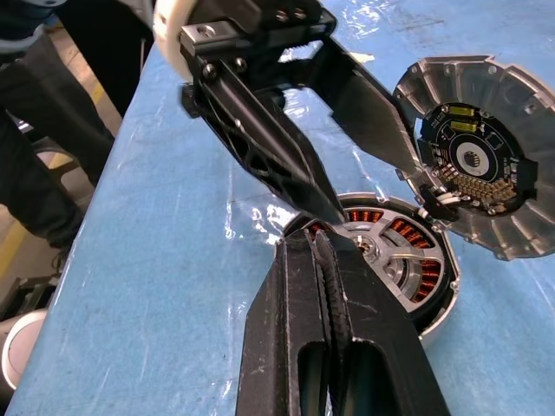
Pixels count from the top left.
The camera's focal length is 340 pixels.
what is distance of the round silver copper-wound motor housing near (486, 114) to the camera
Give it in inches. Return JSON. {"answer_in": 4.9}
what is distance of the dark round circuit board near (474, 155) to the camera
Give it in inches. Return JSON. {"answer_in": 5.5}
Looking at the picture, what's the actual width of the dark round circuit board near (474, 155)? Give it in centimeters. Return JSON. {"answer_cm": 5.0}
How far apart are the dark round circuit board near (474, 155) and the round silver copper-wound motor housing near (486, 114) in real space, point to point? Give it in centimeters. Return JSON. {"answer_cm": 2.0}
